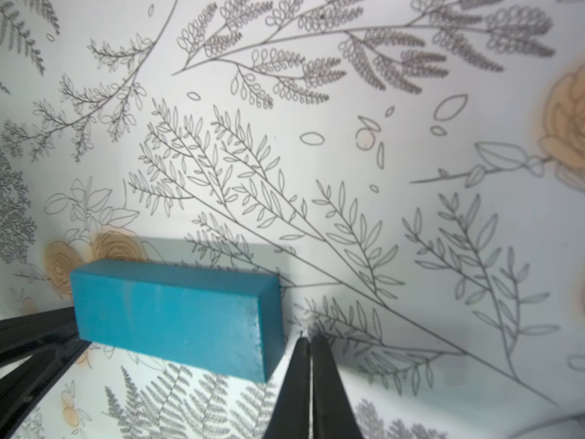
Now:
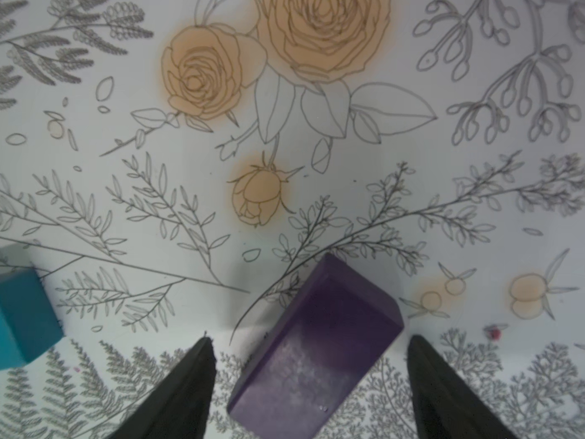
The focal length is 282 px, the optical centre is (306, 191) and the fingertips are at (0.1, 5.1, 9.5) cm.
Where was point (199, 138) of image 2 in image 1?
[568, 197]
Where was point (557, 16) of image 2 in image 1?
out of view
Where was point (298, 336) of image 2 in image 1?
out of view
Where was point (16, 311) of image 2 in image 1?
[268, 324]
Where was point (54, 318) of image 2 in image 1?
[282, 333]
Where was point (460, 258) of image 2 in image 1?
out of view
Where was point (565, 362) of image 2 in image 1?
out of view
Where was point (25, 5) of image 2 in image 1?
out of view
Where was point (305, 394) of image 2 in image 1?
out of view
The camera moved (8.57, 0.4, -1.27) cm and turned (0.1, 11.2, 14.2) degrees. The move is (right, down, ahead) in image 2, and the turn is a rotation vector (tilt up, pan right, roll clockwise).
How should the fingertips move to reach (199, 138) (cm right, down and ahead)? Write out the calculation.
Same point in image 1: (568, 197)
Lens distortion: small
Corrected for the turn = (568, 197) rotated by (-0.1, -11.2, -14.2) degrees = (475, 147)
Disparity in x = 475 − 199 = 276 px
Pixels from centre = 475 − 306 = 169 px
Depth = (focal length × move right − pixels from centre × move ahead) ÷ disparity = (282 × 8.57 − 169 × (-1.27)) ÷ 276 = (2416.74 − (-214.63)) ÷ 276 = 2631.37 ÷ 276 = 9.5 cm
Right of the camera = (x − centre x) × depth ÷ focal length = (199 − 306) × 9.5 ÷ 282 = -3.6 cm
Down from the camera = (y − centre y) × depth ÷ focal length = (138 − 191) × 9.5 ÷ 282 = -1.8 cm
From the fingertips = (right, down, depth) − fingertips = (-3.6, -1.8, 9.5) − (0.1, 5.1, 9.5) = (-3.7, -6.9, 0.0) cm
If I closed now, would that point be between the fingertips? no
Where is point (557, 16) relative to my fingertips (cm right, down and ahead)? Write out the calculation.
Same point in image 1: out of view, so can't triangulate
Depth ≈ 7.9 cm
Right of the camera ≈ 7.0 cm
Down from the camera ≈ -4.6 cm
From the fingertips = (right, down, depth) − fingertips = (7.0, -4.6, 7.9) − (0.1, 5.1, 9.5) = (6.9, -9.7, -1.6) cm
If I closed now, would that point be between the fingertips? no
